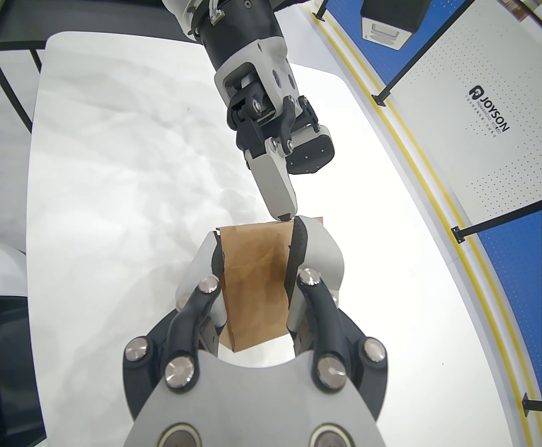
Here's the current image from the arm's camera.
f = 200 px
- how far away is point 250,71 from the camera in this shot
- approximately 134 mm
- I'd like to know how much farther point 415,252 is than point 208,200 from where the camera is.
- approximately 107 mm
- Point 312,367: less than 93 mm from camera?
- yep
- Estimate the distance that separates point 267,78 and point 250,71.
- approximately 14 mm
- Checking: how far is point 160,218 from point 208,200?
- approximately 58 mm
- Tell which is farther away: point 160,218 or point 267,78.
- point 160,218
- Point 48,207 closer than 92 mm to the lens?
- nope
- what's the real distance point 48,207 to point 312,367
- approximately 270 mm
